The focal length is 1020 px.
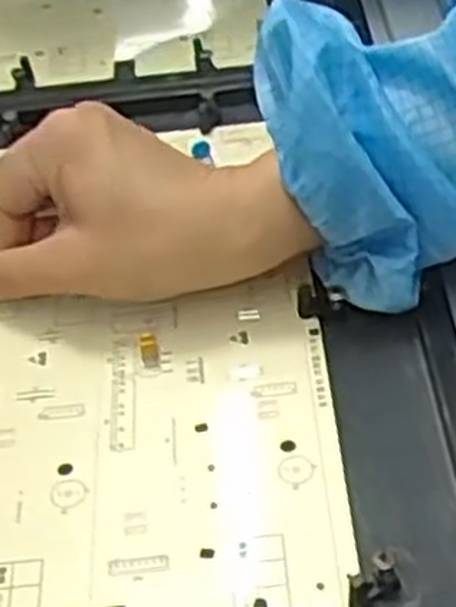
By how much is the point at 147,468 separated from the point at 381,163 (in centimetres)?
14.1

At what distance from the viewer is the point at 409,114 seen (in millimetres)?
387

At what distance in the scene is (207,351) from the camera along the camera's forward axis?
0.411m

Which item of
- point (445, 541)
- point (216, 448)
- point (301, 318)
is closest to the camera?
point (445, 541)

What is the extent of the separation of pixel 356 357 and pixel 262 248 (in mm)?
57

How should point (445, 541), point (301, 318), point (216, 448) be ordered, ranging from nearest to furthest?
point (445, 541) < point (216, 448) < point (301, 318)

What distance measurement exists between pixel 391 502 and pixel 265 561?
0.164ft

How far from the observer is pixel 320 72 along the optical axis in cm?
37.2

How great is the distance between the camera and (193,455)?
0.372m

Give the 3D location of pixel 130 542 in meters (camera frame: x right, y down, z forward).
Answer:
(-0.034, 0.082, 0.345)

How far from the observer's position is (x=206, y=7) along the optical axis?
625 millimetres

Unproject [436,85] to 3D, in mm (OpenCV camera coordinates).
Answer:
(77, -79, 383)

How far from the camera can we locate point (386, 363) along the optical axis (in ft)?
1.307

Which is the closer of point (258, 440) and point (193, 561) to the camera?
point (193, 561)

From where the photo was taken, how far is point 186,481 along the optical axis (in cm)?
36.4

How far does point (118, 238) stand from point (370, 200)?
95 millimetres

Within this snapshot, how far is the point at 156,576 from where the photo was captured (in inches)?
13.21

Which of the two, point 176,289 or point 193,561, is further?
point 176,289

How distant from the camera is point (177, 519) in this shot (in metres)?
0.352

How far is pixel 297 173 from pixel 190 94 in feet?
0.586

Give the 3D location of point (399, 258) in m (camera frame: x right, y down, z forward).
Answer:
(0.066, -0.017, 0.397)

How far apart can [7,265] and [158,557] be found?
0.143 m

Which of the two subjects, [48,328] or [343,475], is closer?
[343,475]
